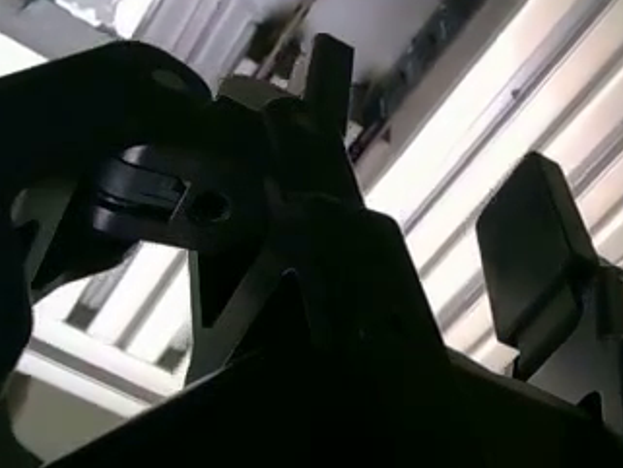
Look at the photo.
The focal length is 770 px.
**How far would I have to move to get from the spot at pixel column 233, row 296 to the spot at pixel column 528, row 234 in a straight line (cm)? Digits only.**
5.7

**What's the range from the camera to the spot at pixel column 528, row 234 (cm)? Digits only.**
13.4

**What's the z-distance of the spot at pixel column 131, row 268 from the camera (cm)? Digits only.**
30.7

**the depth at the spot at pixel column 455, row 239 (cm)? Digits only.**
28.2

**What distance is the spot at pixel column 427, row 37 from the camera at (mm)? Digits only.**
229

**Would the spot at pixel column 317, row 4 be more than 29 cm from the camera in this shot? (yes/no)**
no

